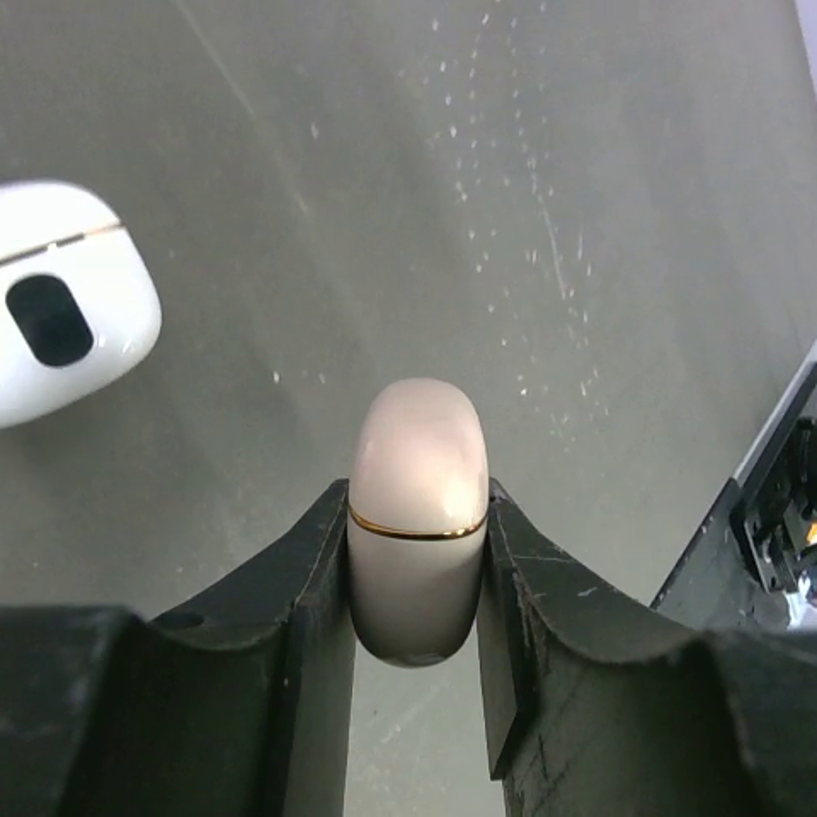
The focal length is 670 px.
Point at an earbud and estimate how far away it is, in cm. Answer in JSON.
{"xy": [421, 489], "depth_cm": 9.8}
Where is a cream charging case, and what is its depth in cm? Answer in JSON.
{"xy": [7, 298], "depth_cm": 12.8}
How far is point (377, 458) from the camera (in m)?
0.10
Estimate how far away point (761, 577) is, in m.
0.39
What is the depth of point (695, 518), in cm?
35.8
